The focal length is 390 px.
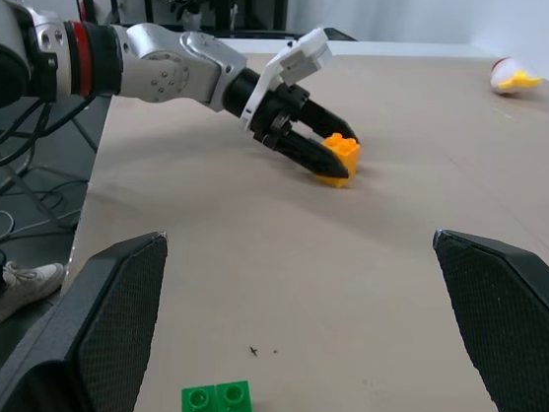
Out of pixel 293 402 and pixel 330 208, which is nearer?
pixel 293 402

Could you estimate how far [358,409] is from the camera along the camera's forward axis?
20.8 cm

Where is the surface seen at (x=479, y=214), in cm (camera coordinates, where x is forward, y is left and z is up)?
(36.6, -19.1, -0.8)

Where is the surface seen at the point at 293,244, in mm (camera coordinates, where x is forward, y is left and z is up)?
(307, -15, -30)

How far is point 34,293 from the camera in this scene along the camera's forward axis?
3.652 feet

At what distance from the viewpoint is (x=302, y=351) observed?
23.3 centimetres

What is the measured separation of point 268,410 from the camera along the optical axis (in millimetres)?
203

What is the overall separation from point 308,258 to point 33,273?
108.8cm

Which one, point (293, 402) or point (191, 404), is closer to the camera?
point (191, 404)

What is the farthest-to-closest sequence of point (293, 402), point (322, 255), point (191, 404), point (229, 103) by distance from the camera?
point (229, 103) → point (322, 255) → point (293, 402) → point (191, 404)

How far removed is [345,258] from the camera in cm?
30.0

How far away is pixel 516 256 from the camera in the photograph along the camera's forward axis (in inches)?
3.03

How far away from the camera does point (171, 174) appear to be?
36.9 cm

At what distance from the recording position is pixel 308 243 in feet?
1.02

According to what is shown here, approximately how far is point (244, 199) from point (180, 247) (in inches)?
3.16

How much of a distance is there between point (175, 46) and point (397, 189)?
0.25 meters

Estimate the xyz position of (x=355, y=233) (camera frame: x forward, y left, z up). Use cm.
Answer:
(32.6, -6.7, -2.2)

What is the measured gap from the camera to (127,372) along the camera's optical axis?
0.238 feet

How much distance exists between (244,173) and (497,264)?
318 mm

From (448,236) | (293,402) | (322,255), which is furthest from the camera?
(322,255)

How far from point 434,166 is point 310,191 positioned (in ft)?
0.52

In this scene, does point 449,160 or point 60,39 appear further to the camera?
point 449,160
